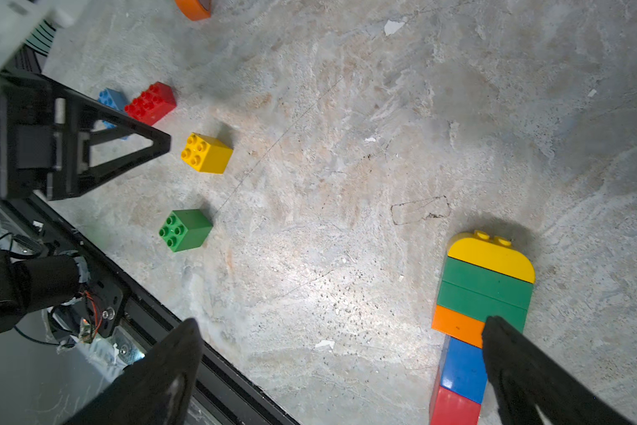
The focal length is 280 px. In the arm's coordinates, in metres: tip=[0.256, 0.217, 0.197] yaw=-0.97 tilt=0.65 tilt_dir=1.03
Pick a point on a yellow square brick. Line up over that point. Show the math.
Yellow square brick: pixel (207, 154)
Going straight down, the gripper lands at: (398, 252)
Error right in the picture ≈ -0.203 m
Error up in the picture ≈ 0.094 m
Picture right, in the arm's axes = (cos(yaw), sin(yaw)) = (cos(-0.97), sin(-0.97)) = (0.565, -0.825)
Picture up, in the arm's axes = (-sin(yaw), cos(yaw)) = (0.825, 0.565)
Move = error right × picture right + error up × picture up = -0.203 × (0.565, -0.825) + 0.094 × (0.825, 0.565) = (-0.037, 0.221) m
New position = tip + move = (0.256, 0.217) + (-0.037, 0.221) = (0.219, 0.438) m
Length of the move = √((-0.037)² + 0.221²) = 0.224 m
Lined up before moving (within 0.02 m)? 0.224 ≥ 0.02, so no
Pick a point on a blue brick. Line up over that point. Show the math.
Blue brick: pixel (462, 358)
Going straight down, the gripper lands at: (398, 252)
Error right in the picture ≈ 0.053 m
Error up in the picture ≈ -0.071 m
Picture right, in the arm's axes = (cos(yaw), sin(yaw)) = (cos(-0.97), sin(-0.97)) = (0.565, -0.825)
Picture up, in the arm's axes = (-sin(yaw), cos(yaw)) = (0.825, 0.565)
Move = error right × picture right + error up × picture up = 0.053 × (0.565, -0.825) + (-0.071) × (0.825, 0.565) = (-0.029, -0.084) m
New position = tip + move = (0.256, 0.217) + (-0.029, -0.084) = (0.227, 0.133) m
Length of the move = √((-0.029)² + (-0.084)²) = 0.089 m
Lined up before moving (within 0.02 m)? 0.089 ≥ 0.02, so no
